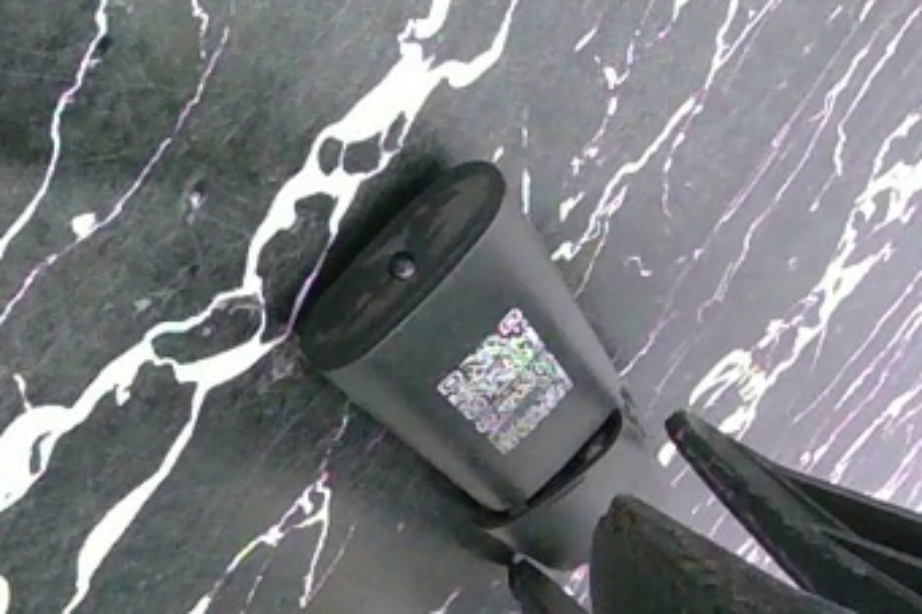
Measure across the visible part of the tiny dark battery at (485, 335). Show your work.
True size ~ 3.8 cm
Opposite edges: (393, 428), (554, 267)
Apparent size = sqrt((554 - 393)**2 + (428 - 267)**2) = 228 px
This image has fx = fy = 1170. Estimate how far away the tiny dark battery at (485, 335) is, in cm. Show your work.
Distance = focal length * true size / apparent size = 1170 * 3.8 / 228 = 19.5 cm
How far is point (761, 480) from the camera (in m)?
0.275
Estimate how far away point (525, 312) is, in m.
0.193
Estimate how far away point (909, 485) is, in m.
0.590
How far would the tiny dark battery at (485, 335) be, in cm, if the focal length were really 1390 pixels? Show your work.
Distance = focal length * true size / apparent size = 1390 * 3.8 / 228 = 23.2 cm
